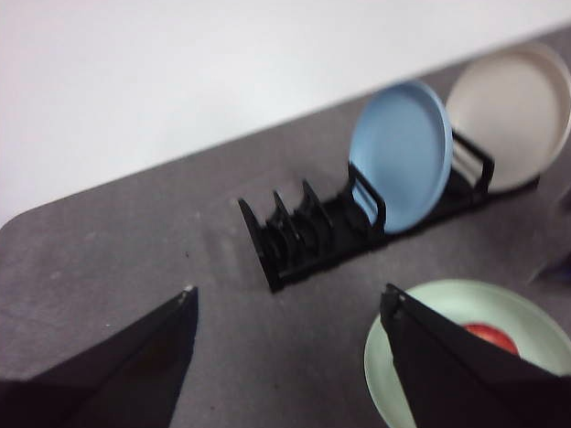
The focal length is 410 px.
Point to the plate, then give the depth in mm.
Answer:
(448, 303), 475 mm

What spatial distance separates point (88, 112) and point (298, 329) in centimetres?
54.9

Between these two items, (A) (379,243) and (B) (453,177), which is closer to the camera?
(A) (379,243)

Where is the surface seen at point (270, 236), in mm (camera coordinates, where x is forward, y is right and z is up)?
(603, -22, -33)

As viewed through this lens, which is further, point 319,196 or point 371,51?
point 371,51

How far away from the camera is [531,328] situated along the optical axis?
0.430m

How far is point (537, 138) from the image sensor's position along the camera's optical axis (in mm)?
536

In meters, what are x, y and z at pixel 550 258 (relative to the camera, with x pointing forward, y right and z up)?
(0.503, 0.322, -0.054)

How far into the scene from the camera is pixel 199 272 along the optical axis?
1.999ft

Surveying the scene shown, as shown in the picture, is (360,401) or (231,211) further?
(231,211)

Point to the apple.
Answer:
(490, 335)

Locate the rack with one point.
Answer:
[312, 235]

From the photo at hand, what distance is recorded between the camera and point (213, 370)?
0.493 meters

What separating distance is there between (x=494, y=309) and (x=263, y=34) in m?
0.590

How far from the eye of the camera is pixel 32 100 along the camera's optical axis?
71.7 cm

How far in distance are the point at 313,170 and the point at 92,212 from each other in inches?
16.17

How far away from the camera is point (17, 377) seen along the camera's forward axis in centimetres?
54.2

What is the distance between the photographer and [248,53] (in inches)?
30.21

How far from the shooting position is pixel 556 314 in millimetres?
452

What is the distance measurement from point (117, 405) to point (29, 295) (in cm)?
67.4
